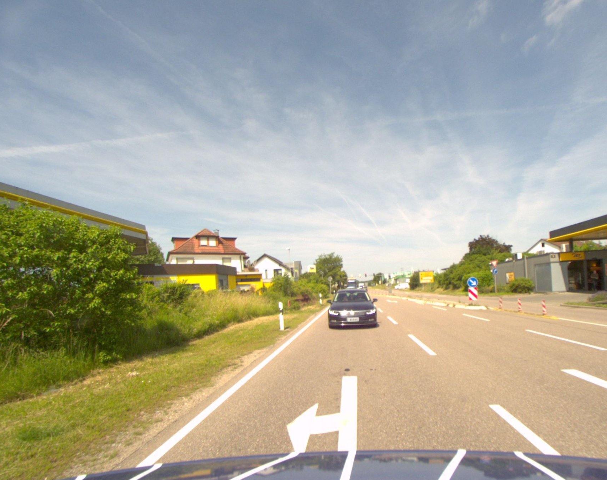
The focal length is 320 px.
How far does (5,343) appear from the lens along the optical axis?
663 cm

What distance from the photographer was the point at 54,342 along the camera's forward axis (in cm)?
700

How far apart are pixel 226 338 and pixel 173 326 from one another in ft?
6.05

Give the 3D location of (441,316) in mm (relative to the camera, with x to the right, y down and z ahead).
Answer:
(6876, 3766, 14874)

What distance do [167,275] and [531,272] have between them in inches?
1337

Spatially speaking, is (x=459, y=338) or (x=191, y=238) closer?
(x=459, y=338)

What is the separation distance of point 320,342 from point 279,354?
69.7 inches

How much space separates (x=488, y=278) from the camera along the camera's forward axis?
116ft

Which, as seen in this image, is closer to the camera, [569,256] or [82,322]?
[82,322]

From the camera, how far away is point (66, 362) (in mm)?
7025

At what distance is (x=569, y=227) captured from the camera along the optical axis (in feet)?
77.7

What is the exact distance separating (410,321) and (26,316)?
12.5m

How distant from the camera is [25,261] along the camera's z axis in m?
6.84

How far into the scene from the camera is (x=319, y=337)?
34.6 feet

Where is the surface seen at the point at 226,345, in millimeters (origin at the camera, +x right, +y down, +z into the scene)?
(-2327, 3316, 10225)

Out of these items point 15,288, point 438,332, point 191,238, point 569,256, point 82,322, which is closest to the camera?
point 15,288

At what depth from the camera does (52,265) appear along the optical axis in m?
6.93

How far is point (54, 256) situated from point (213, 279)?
25.7m

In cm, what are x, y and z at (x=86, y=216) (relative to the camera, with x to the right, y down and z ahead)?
(-1126, -103, 1972)

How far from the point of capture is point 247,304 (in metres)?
16.5

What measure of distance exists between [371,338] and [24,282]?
8.18 m

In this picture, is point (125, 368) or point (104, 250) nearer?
point (125, 368)

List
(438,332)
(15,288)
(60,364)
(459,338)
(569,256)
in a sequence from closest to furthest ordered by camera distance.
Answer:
(60,364) < (15,288) < (459,338) < (438,332) < (569,256)
